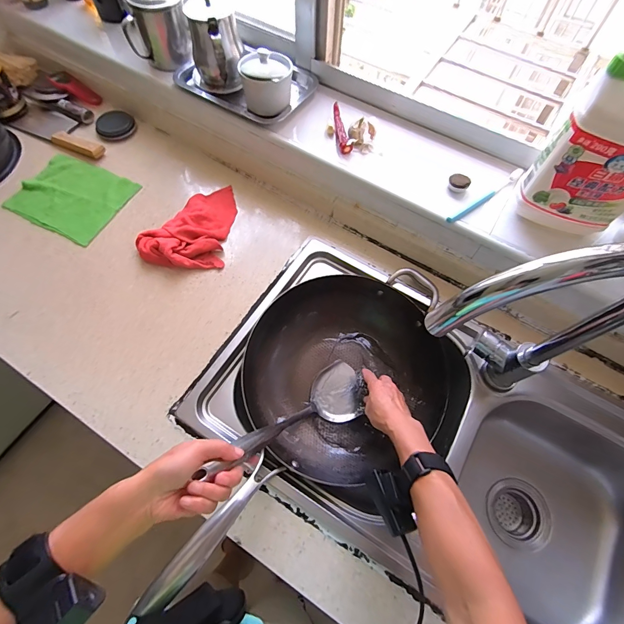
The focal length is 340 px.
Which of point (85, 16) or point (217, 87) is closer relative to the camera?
point (217, 87)

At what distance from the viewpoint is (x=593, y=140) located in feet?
1.380

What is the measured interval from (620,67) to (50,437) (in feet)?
5.558

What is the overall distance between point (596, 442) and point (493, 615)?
47.4 centimetres

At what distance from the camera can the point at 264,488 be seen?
18.88 inches

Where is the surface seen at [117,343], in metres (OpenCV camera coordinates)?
(-0.317, 0.051, 0.570)

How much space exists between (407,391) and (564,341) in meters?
0.261

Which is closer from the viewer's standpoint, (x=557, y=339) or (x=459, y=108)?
(x=557, y=339)

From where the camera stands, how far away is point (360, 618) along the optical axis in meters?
0.419

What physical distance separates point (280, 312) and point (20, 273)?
47.5 centimetres

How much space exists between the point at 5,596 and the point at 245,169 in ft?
2.286

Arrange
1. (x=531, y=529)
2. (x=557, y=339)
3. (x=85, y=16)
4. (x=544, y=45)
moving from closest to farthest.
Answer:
(x=557, y=339) < (x=531, y=529) < (x=85, y=16) < (x=544, y=45)

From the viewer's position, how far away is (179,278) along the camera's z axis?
2.037 feet

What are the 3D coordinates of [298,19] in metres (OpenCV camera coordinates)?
(-0.023, -0.534, 0.630)

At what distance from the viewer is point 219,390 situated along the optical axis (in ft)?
1.791

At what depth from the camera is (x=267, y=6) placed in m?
1.109

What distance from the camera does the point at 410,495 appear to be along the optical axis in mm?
376

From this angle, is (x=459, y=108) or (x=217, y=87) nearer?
(x=217, y=87)

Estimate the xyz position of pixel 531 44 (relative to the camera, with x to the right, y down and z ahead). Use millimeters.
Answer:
(583, -708, 896)

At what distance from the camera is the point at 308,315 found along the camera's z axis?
0.628 m

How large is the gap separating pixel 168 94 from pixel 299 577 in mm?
875

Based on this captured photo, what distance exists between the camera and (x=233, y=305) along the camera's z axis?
1.970 ft

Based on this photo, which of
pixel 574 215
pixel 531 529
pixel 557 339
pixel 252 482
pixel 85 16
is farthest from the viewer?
pixel 85 16
